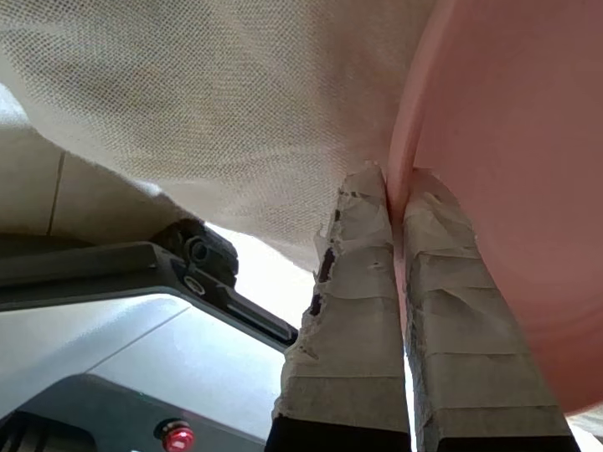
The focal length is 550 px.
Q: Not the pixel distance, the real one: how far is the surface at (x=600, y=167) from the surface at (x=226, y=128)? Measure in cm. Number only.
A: 13.0
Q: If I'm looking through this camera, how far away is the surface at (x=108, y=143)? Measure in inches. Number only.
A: 5.7
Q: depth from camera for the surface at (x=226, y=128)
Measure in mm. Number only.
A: 139
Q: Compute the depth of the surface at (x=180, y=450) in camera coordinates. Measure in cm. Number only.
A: 52.1
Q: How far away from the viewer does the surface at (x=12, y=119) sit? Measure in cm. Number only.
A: 57.5
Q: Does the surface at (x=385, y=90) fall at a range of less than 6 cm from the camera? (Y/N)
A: N
